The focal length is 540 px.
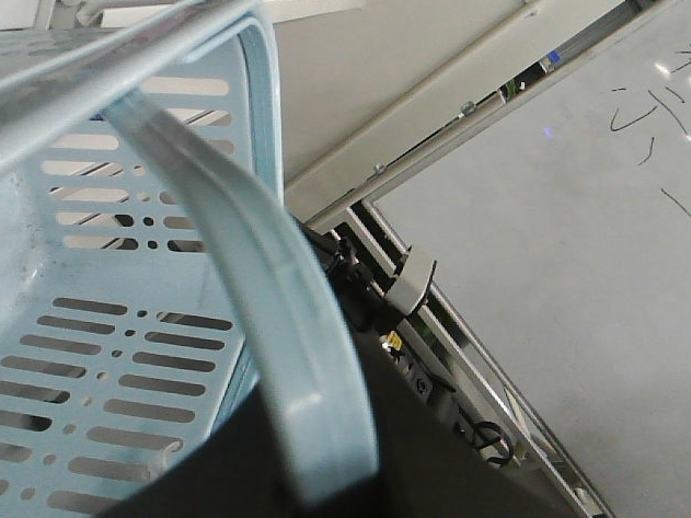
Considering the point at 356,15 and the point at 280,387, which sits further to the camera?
the point at 356,15

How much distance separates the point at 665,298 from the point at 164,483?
3.513ft

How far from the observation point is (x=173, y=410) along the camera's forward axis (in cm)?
28.8

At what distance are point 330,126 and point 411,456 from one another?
4.086 ft

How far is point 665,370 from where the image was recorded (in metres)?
1.007

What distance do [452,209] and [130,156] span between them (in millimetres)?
773

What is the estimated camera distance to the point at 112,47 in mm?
119

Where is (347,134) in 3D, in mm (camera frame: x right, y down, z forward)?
(6, -297, 1265)

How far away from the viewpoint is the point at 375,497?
0.069 meters

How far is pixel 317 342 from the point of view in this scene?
0.071 meters

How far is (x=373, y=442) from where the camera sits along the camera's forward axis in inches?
2.77

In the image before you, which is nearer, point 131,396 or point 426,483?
point 426,483

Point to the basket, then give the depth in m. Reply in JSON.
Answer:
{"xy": [290, 323], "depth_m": 0.072}

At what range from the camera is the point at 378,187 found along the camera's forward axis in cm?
102.2

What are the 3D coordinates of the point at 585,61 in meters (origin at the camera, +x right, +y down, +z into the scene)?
(0.386, -0.318, 0.867)

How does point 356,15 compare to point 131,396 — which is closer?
point 131,396

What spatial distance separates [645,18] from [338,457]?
0.975 m

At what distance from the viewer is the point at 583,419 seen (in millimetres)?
1088
